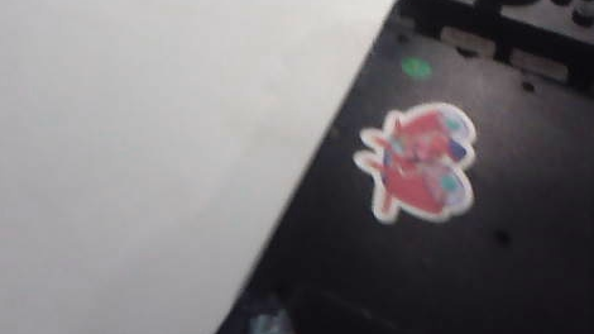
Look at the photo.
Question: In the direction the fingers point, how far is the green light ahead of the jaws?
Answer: 4 inches

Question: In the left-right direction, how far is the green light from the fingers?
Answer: 2 inches to the right

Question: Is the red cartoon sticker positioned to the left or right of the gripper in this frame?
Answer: Right

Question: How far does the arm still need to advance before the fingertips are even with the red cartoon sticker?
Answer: 3 inches

